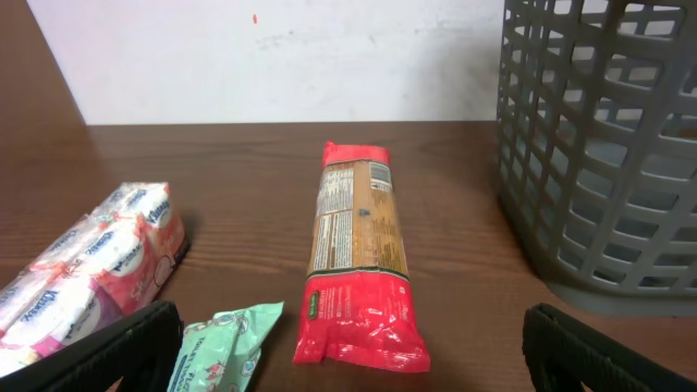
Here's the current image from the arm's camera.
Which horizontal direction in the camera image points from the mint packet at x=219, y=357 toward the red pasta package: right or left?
right

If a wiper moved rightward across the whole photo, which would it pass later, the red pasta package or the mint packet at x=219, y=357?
the red pasta package

